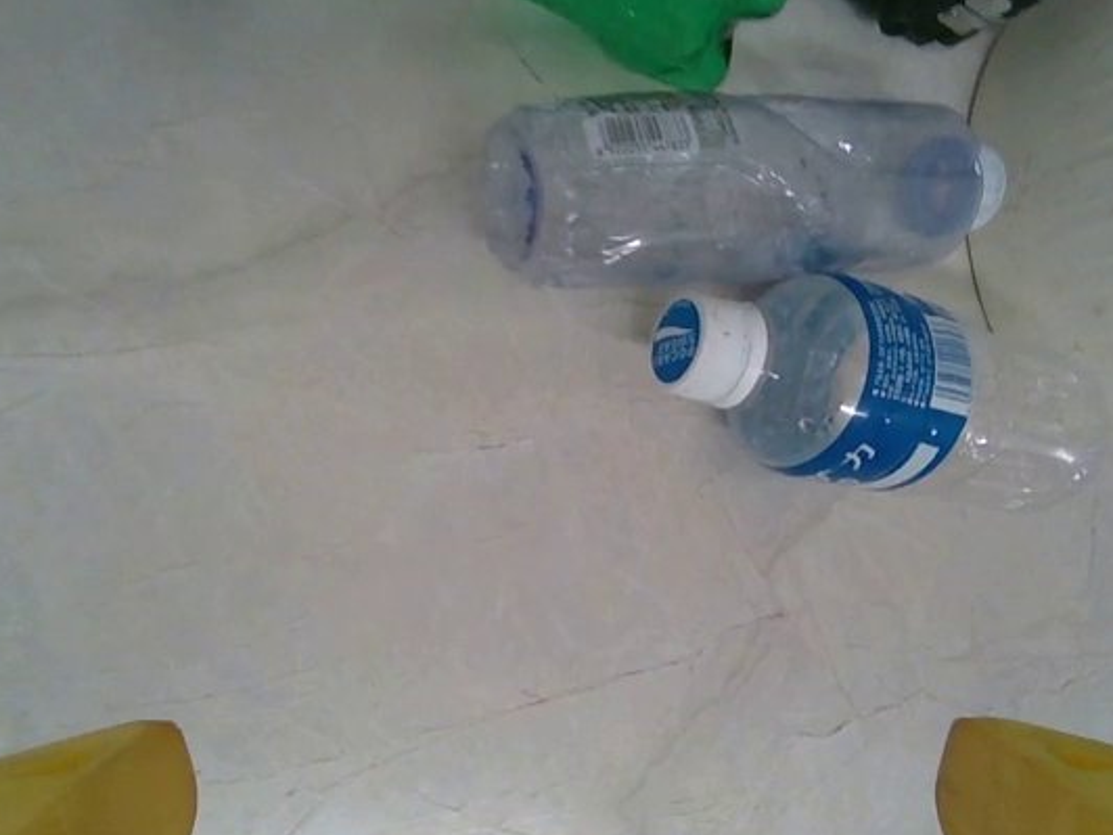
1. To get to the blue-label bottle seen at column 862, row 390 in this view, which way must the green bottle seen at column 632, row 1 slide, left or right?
right
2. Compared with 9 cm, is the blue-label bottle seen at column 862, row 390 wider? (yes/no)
no
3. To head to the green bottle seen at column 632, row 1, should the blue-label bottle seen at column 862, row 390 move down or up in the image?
up
